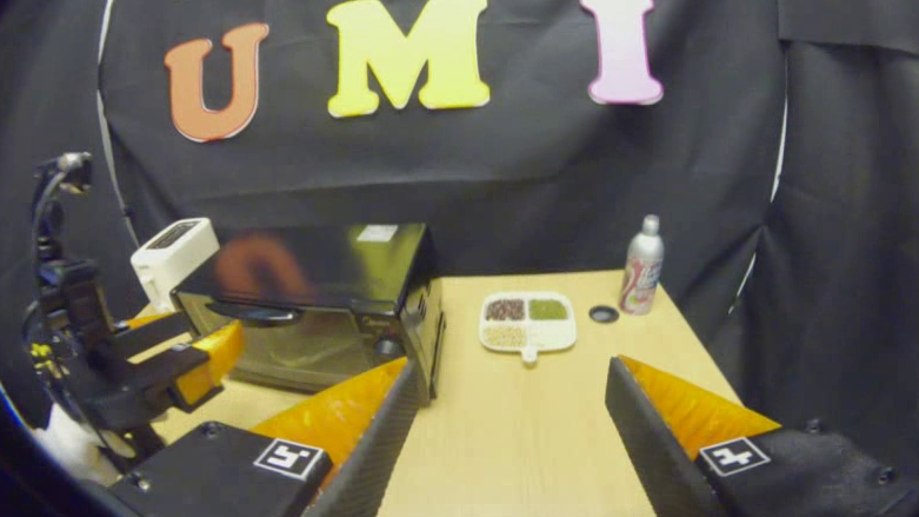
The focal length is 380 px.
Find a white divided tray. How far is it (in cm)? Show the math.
Position in the image: (510, 333)
Endpoints: (479, 327), (575, 327)
Span in pixels = 575 - 479 = 96 px
Real span ≈ 15.6 cm
Distance = focal length × real span / span in pixels = 380 × 15.6 / 96 = 61.8 cm
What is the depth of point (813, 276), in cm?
60.8
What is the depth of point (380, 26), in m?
0.656
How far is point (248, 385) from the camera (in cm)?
42.9
